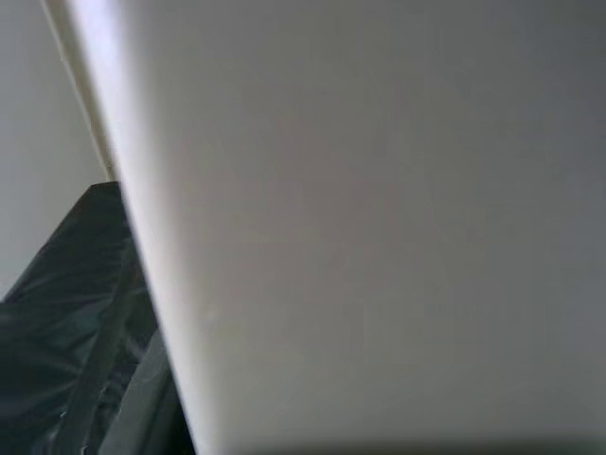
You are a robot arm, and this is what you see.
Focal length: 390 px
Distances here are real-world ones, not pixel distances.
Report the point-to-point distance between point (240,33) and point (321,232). Around 2.0 centimetres.
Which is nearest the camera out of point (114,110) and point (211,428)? Point (114,110).
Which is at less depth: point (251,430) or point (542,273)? Point (542,273).
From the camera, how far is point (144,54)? Around 3.4 centimetres.
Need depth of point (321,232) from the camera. Around 4.1 centimetres.
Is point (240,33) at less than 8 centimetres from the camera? Yep.
